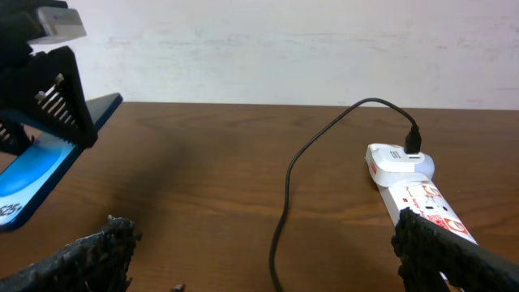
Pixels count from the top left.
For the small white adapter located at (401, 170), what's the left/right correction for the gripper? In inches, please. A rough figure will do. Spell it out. right seven inches
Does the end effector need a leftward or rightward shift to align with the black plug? right
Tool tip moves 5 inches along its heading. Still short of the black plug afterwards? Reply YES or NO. YES
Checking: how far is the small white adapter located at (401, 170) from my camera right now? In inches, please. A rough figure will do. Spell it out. twelve inches
